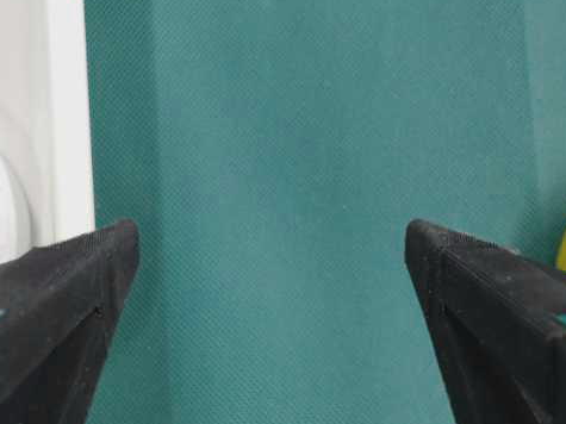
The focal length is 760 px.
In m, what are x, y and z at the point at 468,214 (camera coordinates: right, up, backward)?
(0.058, -0.001, -0.239)

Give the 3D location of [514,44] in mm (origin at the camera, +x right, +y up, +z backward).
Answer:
(73, 53, -244)

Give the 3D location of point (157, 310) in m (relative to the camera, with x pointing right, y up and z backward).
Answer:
(-0.039, -0.031, -0.235)

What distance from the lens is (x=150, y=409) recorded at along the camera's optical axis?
0.233m

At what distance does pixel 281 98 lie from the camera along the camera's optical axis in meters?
0.241

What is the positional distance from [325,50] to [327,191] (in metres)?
0.045

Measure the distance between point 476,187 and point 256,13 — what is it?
8.9 centimetres

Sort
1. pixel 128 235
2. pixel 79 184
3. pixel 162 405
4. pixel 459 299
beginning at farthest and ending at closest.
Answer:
pixel 162 405 > pixel 79 184 > pixel 128 235 > pixel 459 299

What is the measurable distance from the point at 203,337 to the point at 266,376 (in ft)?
0.075

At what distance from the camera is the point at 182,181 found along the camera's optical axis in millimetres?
238

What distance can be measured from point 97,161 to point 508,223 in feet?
0.428

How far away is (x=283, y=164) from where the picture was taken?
239 mm

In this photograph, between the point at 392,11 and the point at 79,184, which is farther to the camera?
the point at 392,11

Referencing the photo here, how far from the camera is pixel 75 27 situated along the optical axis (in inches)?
7.93

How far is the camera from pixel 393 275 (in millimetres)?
237

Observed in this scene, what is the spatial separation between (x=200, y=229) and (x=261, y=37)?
6.4cm

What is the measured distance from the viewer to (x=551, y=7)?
0.245 meters

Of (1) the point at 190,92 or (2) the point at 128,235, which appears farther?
(1) the point at 190,92

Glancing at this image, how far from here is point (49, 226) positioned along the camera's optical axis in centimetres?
23.4

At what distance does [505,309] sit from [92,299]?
0.072 metres

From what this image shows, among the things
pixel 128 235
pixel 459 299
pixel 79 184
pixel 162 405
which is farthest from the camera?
pixel 162 405

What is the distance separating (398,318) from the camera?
236mm

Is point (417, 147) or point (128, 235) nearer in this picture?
point (128, 235)
